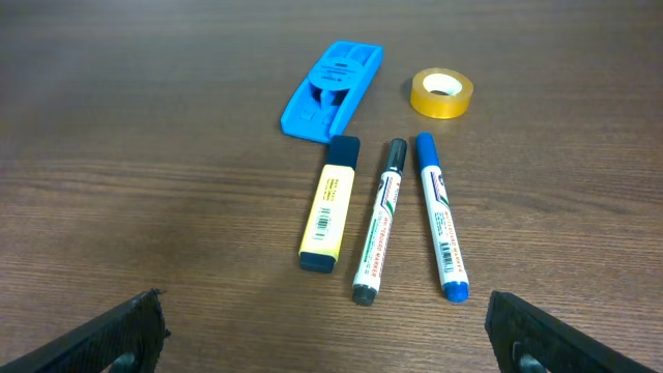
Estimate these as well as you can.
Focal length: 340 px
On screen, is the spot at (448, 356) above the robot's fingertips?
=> No.
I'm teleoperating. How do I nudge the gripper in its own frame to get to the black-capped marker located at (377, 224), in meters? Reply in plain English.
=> Using the gripper's own axes, the move from the fingertips to the black-capped marker located at (377, 224) is 0.033 m right, 0.048 m down and 0.125 m forward.
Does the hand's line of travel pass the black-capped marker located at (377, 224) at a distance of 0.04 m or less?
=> No.
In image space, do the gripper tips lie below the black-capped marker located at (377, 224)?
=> Yes.
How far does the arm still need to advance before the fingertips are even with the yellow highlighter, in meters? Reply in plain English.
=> The forward offset of the yellow highlighter from the gripper's fingertips along the tool axis is 0.136 m.
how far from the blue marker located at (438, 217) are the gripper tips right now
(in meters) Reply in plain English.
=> The separation between the fingertips and the blue marker located at (438, 217) measures 0.155 m.
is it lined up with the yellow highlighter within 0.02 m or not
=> No.
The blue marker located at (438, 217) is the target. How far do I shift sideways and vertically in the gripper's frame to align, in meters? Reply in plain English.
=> Aligning the claw with the blue marker located at (438, 217) in the gripper's own frame takes 0.074 m right and 0.044 m down.
